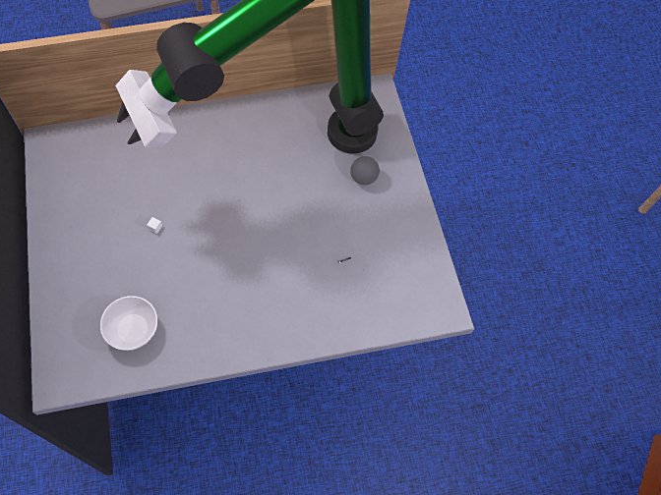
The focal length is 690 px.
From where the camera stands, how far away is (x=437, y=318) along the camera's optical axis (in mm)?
1474

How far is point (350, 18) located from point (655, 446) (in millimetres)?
1673

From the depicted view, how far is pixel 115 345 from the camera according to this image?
4.536 ft

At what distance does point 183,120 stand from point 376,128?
1.534 feet

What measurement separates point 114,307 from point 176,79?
0.53m

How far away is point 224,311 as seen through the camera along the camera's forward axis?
145.3 cm

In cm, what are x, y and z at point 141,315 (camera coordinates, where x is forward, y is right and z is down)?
(143.3, -39.9, 14.4)

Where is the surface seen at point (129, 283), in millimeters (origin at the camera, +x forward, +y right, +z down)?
(1469, -435, 78)

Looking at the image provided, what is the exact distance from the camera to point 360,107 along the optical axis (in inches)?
59.67

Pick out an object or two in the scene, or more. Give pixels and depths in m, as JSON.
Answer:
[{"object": "bowl", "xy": [129, 323], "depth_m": 1.425}, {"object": "ball", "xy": [365, 170], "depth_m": 1.554}]

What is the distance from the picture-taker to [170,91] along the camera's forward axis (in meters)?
1.20

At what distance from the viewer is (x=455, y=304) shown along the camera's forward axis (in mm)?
1490

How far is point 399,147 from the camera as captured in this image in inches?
65.35

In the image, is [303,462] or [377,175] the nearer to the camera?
[377,175]

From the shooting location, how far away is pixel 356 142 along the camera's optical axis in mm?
1617

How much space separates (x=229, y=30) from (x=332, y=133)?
20.24 inches

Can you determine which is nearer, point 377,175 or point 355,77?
point 355,77

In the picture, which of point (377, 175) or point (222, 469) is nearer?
point (377, 175)
